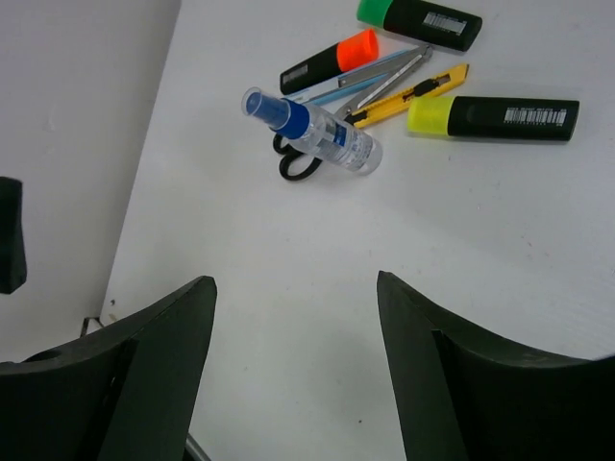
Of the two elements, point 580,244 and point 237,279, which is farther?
point 237,279

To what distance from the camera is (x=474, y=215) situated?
0.849 ft

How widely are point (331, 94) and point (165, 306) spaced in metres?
0.278

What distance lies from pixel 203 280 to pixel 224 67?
389mm

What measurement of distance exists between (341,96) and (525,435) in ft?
1.048

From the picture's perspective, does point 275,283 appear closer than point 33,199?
Yes

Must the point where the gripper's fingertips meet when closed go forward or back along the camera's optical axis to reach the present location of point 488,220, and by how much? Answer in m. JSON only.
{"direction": "forward", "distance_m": 0.104}

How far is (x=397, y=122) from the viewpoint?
0.991 ft

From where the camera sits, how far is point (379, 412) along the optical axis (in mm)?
290

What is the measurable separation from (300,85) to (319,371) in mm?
261

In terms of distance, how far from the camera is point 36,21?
464mm

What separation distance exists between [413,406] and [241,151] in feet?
1.184

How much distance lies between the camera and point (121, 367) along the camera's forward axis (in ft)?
0.250

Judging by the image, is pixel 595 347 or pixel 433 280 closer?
pixel 595 347

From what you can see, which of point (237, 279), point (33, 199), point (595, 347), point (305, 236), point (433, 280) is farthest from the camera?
point (33, 199)

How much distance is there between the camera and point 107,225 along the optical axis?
0.596 m

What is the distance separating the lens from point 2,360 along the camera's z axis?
0.546 meters

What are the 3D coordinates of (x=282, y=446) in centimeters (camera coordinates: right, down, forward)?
(-2.5, 19.5, 34.6)

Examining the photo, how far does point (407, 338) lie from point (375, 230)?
205 mm

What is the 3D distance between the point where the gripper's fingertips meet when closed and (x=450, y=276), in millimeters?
156

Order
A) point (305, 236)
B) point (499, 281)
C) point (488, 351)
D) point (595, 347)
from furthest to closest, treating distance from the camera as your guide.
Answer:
point (305, 236) > point (499, 281) > point (595, 347) > point (488, 351)

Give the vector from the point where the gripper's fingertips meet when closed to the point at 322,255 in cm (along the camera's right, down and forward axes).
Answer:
(1.7, 0.1, 18.7)

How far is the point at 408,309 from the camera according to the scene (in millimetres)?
104

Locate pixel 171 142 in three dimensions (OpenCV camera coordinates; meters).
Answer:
(-0.186, -0.122, 0.511)

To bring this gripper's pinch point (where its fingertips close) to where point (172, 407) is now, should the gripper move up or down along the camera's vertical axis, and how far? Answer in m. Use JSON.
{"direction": "down", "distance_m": 0.028}

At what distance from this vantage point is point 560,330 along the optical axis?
0.729 feet

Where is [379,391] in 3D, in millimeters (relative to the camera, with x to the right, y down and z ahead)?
(54, 122, 291)
